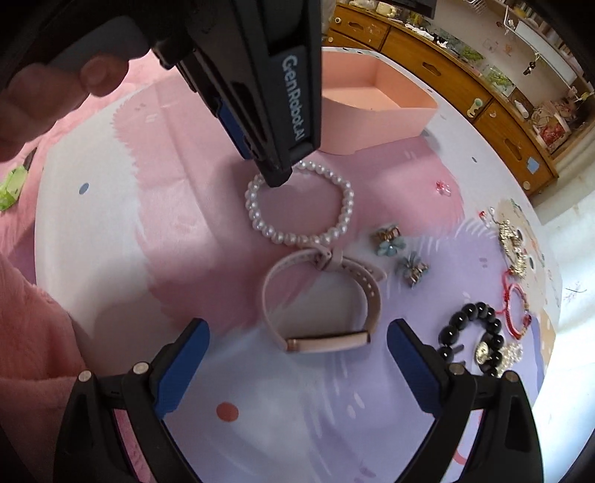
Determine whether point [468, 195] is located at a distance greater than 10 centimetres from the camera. Yes
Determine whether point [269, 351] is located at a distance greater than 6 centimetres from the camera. Yes
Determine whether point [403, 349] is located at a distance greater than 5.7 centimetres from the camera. Yes
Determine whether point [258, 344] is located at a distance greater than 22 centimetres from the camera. No
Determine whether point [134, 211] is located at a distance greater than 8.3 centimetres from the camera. Yes
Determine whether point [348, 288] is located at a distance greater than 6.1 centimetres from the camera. Yes
